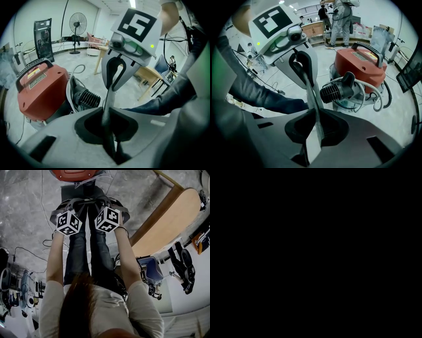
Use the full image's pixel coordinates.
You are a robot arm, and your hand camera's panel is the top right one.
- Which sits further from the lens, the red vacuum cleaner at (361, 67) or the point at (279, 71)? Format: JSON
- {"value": "point at (279, 71)"}
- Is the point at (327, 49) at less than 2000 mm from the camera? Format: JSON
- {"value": true}
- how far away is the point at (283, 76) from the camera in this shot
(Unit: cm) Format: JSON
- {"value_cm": 94.8}
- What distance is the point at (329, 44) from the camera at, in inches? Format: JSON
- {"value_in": 42.5}
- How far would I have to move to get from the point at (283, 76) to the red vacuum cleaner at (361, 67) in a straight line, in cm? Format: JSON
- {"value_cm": 122.9}
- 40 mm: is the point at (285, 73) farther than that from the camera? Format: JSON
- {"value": true}
